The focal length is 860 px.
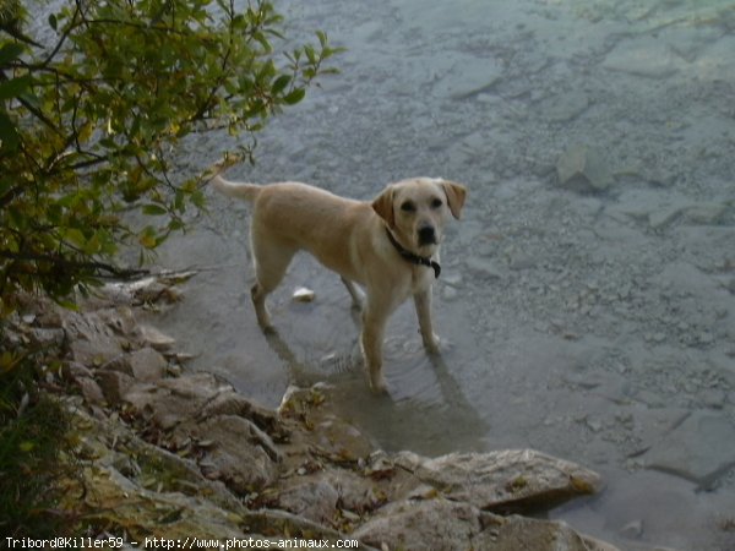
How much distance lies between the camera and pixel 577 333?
5105mm

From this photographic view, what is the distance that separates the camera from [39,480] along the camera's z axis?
2648 millimetres

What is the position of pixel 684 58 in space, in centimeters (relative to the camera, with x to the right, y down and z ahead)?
(290, -199, 792)

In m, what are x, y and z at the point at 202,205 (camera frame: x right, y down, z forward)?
(-0.52, -0.22, 2.73)

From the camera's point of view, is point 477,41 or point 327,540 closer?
point 327,540

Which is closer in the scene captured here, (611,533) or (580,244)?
(611,533)

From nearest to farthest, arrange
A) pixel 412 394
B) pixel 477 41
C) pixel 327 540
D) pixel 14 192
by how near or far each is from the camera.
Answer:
pixel 14 192 < pixel 327 540 < pixel 412 394 < pixel 477 41

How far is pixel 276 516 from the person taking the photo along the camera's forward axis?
3.17m

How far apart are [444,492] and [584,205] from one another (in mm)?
2955

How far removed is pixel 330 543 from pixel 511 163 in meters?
4.35

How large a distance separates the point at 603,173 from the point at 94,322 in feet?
12.4

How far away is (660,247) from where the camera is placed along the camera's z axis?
18.6ft

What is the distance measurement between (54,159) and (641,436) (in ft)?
10.3

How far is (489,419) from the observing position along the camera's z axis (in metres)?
4.71

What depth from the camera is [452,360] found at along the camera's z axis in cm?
517

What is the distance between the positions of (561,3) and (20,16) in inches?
300

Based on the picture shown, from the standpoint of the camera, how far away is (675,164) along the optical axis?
6457 millimetres

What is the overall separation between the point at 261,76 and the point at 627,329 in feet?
10.3

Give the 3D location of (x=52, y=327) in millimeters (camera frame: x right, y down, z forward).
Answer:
(-1741, 287, 4766)

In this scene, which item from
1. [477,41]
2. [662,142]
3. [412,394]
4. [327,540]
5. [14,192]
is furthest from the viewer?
[477,41]

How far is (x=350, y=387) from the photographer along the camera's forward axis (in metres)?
5.13

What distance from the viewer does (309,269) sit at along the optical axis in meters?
6.16

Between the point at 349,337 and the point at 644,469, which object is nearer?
the point at 644,469
